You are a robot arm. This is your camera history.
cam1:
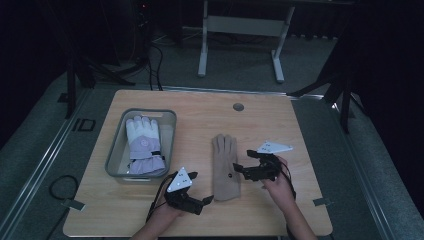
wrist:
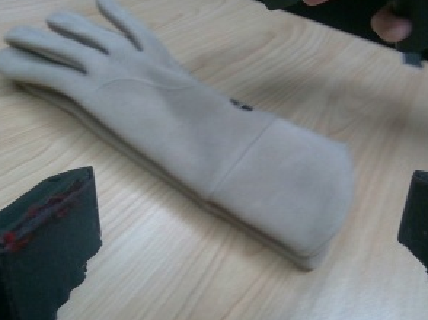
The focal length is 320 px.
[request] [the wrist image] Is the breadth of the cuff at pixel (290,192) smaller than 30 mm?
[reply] no
